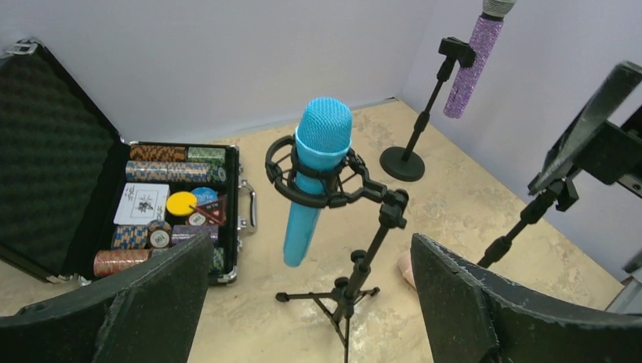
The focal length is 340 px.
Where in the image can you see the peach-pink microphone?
[405, 268]

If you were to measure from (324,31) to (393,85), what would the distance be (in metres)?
0.337

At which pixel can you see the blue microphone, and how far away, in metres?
[313, 182], 0.304 metres

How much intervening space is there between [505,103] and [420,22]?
31.4 cm

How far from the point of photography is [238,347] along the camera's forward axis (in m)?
0.462

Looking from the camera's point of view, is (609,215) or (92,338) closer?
(92,338)

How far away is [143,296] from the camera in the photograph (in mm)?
91

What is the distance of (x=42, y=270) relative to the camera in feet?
1.373

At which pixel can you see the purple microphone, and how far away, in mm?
(472, 72), 589 mm

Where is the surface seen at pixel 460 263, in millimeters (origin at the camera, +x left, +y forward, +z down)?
(-43, 102, 25)

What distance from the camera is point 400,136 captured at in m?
0.896

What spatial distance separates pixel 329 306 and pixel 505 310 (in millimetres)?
489

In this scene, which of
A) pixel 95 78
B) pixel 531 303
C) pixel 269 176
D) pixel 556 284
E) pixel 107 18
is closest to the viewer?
pixel 531 303

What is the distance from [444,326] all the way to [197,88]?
687 mm

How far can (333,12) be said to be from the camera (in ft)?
2.415

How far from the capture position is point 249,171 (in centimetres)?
70.6

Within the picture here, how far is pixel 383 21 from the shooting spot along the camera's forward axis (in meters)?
0.829

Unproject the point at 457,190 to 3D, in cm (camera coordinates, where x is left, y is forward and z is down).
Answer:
(-32.0, 78.1, 2.2)

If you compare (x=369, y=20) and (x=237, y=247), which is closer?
(x=237, y=247)

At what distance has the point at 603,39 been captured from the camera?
61.6 centimetres
